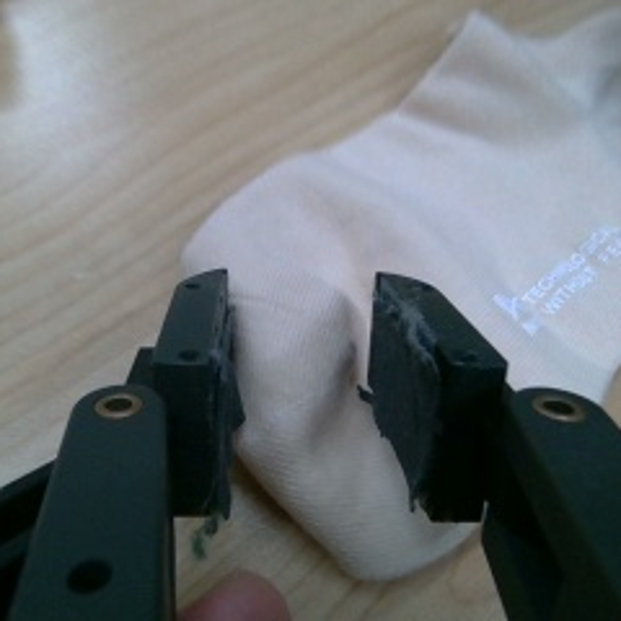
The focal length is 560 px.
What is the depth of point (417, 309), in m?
0.086
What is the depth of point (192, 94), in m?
0.158
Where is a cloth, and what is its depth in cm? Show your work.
Position in the image: (511, 192)
Edges: (348, 138), (605, 390)
Size in pixels = √((605 − 348)² + (390 − 138)²) = 360 px
True size ≈ 8.6 cm
Distance from the camera = focal length × true size ÷ size in pixels = 560 × 8.6 ÷ 360 = 13.4 cm
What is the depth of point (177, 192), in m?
0.139
